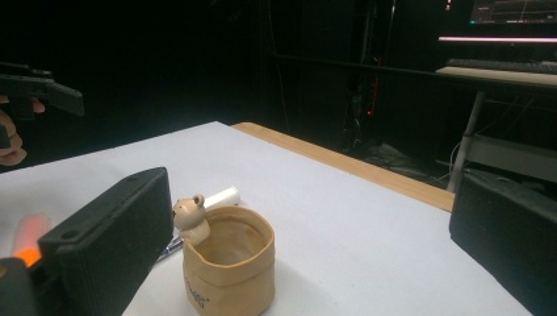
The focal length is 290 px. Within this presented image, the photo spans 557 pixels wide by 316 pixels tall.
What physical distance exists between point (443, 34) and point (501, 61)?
0.971 ft

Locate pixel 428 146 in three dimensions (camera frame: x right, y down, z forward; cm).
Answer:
(90.8, -6.7, 172.3)

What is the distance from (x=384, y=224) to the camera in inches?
14.44

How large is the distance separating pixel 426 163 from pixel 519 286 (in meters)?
1.909

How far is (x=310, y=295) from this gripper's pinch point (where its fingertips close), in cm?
19.8

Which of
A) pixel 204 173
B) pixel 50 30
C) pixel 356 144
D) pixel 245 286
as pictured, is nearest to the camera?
pixel 245 286

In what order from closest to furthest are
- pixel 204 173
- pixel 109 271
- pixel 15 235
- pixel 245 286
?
pixel 109 271 → pixel 245 286 → pixel 15 235 → pixel 204 173

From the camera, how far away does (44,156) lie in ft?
2.999

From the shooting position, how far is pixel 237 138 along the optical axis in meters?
0.628

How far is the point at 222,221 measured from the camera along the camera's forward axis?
267 mm

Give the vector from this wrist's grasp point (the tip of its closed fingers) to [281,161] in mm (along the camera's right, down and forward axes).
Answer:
(-4, 0, 420)

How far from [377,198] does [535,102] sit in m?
1.641

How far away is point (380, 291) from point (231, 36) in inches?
52.34

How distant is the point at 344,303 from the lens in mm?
260

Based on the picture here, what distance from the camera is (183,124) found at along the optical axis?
1.283m

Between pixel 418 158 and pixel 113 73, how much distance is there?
1.719 m

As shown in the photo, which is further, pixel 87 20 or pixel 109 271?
pixel 87 20

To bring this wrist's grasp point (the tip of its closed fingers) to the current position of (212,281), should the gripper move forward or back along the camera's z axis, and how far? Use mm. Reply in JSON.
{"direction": "forward", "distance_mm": 94}

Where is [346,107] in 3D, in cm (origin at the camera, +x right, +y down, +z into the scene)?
(44.1, -33.1, 187.5)

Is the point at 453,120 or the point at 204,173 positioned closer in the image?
the point at 204,173

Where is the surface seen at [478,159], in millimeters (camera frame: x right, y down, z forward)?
(1070, 11, 1519)

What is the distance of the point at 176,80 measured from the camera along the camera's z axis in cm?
120.1

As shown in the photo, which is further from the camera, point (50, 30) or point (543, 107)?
point (543, 107)

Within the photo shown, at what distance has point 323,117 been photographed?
5.330 ft

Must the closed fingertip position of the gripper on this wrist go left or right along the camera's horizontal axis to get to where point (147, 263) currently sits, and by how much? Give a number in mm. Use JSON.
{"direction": "left", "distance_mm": 43}

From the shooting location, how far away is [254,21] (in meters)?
1.411

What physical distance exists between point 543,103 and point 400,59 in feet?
2.639
